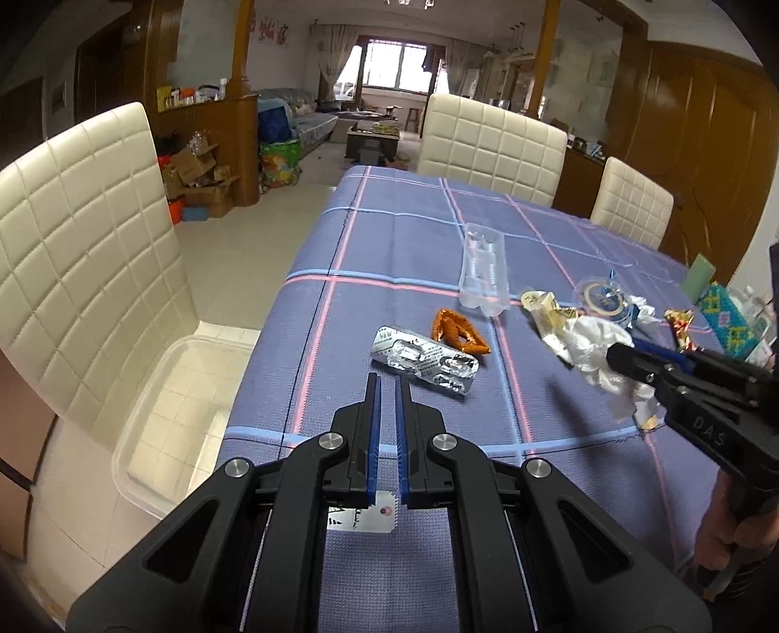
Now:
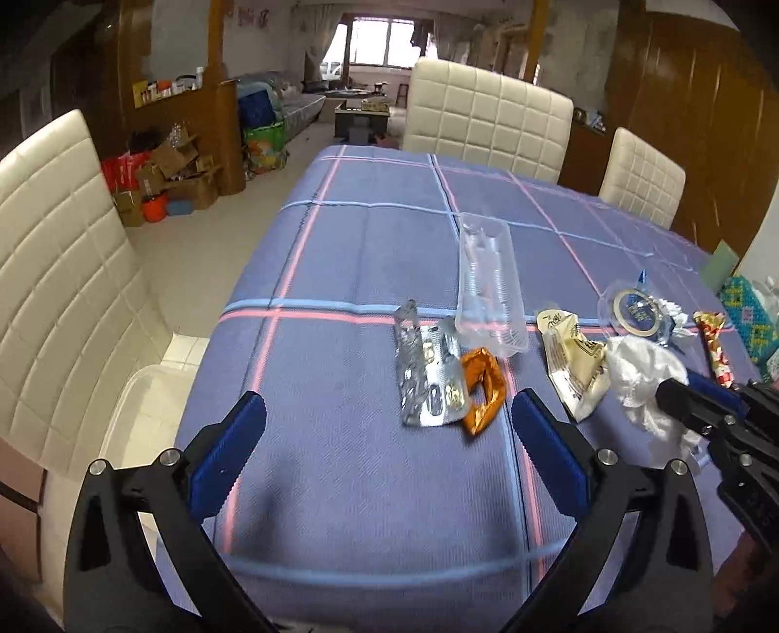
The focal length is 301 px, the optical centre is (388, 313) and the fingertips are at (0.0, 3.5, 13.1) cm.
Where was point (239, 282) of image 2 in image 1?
[299, 259]
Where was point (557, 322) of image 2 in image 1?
[537, 300]
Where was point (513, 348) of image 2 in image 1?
[502, 310]
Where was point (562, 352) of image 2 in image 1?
[548, 320]
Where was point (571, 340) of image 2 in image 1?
[553, 310]
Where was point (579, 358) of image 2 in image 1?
[560, 322]
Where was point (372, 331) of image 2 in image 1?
[403, 294]
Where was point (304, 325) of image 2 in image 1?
[355, 287]
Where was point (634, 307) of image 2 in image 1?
[602, 295]
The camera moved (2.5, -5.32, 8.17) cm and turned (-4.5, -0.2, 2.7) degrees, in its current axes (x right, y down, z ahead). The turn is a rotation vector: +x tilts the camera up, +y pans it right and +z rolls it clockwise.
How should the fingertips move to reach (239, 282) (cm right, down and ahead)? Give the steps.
In image 1: (299, 259)
Lens distortion: too large to triangulate
Estimated depth ≈ 23.3 cm
Right of the camera ≈ -12.6 cm
Down from the camera ≈ -2.6 cm
Offset = (right, down, depth) − fingertips = (-12.6, -2.6, 23.3) − (0.0, 3.5, 13.1) = (-12.6, -6.1, 10.2) cm
Between the fingers? no
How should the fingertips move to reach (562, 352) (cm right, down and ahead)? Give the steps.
In image 1: (548, 320)
Lens distortion: too large to triangulate
Estimated depth ≈ 18.5 cm
Right of the camera ≈ 12.2 cm
Down from the camera ≈ 2.7 cm
Offset = (right, down, depth) − fingertips = (12.2, 2.7, 18.5) − (0.0, 3.5, 13.1) = (12.2, -0.8, 5.4) cm
Between the fingers? no
